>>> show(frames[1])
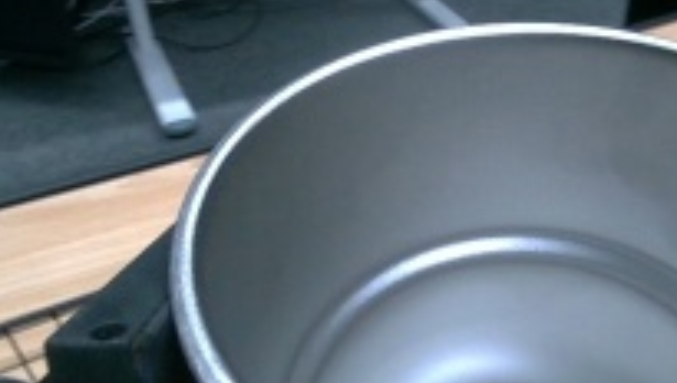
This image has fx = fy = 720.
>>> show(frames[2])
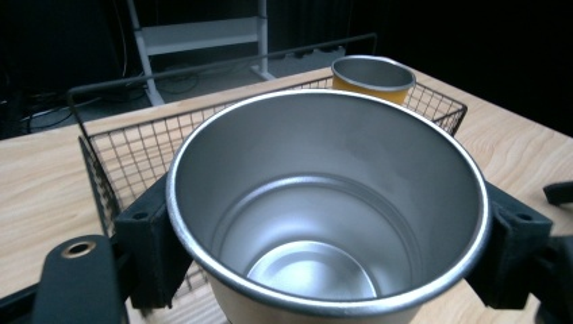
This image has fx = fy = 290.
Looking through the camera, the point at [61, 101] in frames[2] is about 167.8cm away.
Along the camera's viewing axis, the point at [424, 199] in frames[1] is 10.6cm out.
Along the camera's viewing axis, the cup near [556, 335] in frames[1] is 11.4cm out.
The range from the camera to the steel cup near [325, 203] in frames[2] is 11.5cm.
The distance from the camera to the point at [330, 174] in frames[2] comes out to 11.1cm.
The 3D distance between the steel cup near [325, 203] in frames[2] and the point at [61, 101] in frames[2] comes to 207.4cm.
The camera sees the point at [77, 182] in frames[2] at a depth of 31.8cm.
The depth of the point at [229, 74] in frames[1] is 173.2cm.
